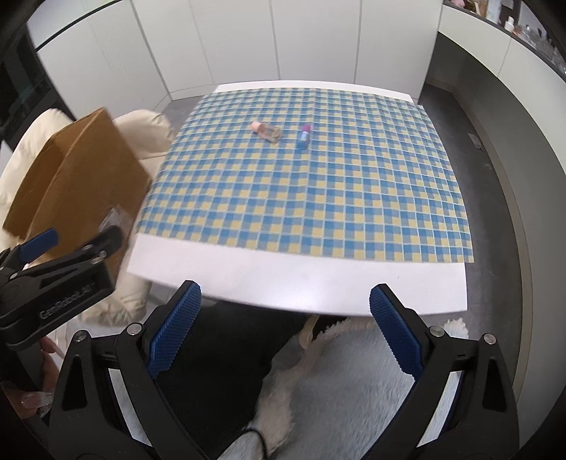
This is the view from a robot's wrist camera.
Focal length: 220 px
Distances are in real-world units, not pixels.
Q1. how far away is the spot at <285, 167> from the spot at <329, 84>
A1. About 319 mm.

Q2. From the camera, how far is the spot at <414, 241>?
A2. About 282 mm.

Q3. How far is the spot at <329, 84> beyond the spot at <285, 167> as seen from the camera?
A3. About 123 mm.

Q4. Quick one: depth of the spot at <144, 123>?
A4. About 405 mm.

